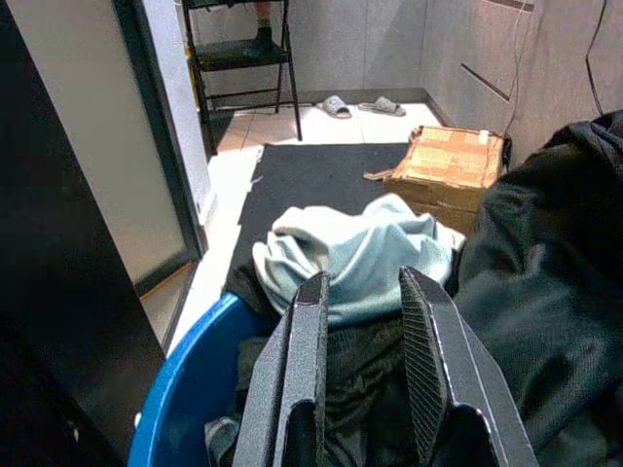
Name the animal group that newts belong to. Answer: Newts are amphibians.
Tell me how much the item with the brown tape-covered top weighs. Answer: Its weight can't be told from a photo.
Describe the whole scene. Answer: A gripper reaches over a blue tub filled with dark and light-coloured fabric in an indoor room. Behind it, a dark mat lies on a pale tiled floor, with a worn box to the right. Farther back are some footwear and a black metal frame with steps, where part of a person's leg can be seen.
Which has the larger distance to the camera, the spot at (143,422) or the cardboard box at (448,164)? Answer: the cardboard box at (448,164)
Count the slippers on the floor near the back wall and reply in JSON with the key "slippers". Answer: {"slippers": 2}
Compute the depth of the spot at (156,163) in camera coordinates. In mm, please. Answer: ~923 millimeters
